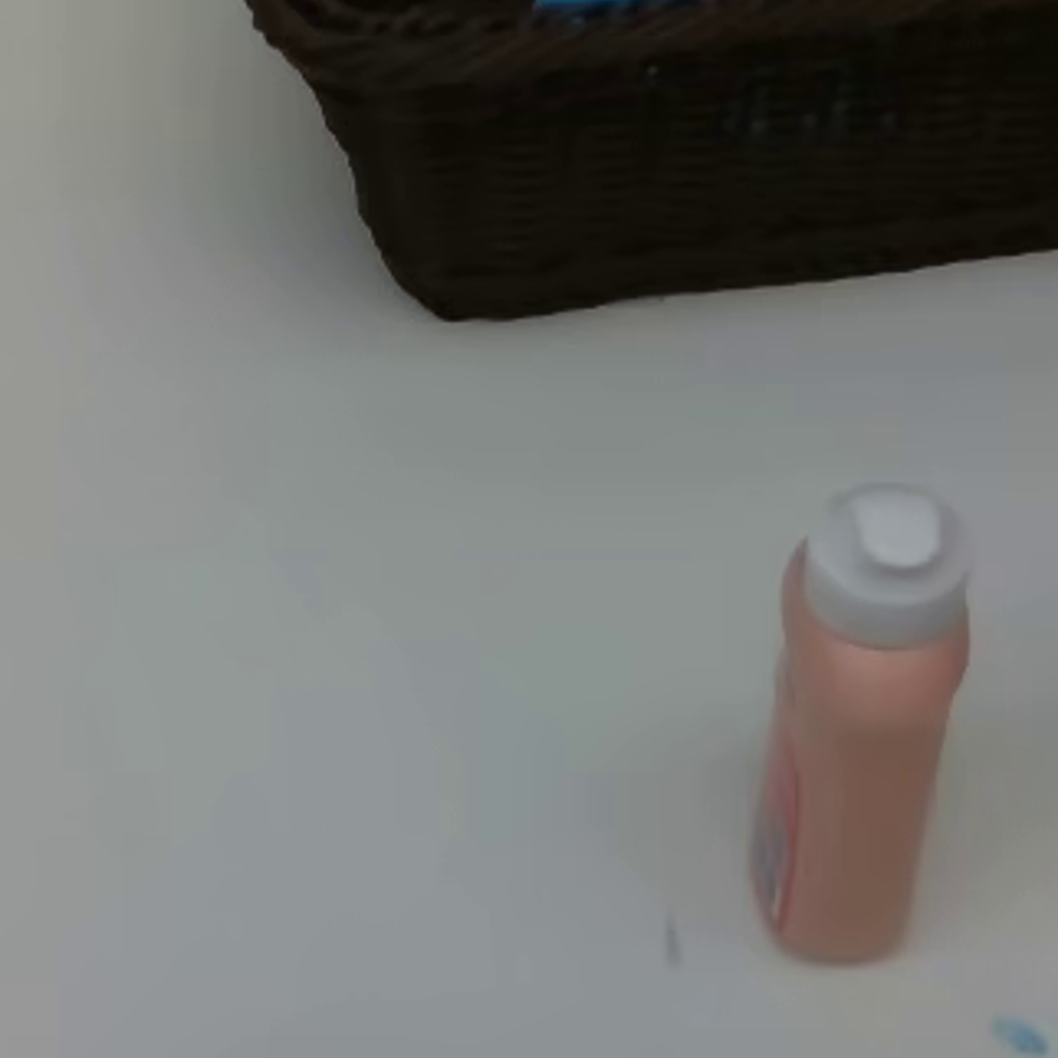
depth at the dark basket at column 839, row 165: 20.9 in
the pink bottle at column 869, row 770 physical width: 1.3 in
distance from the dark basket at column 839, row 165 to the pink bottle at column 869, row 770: 9.1 in
